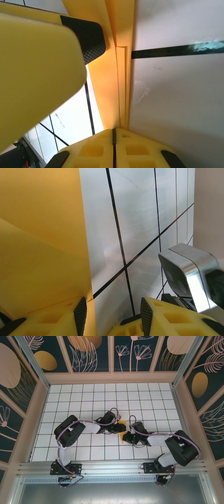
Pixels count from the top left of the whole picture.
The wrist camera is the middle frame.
measured fingertip distance to the paper at (42, 238) - 62 millimeters
